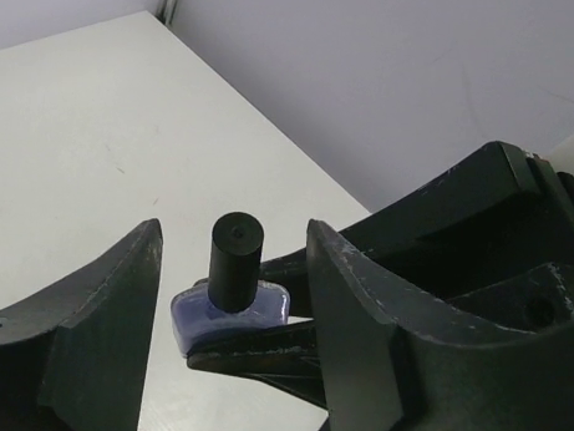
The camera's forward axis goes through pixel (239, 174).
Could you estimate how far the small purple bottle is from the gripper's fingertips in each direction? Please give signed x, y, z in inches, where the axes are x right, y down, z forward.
(0.0, 1.0, 0.3)
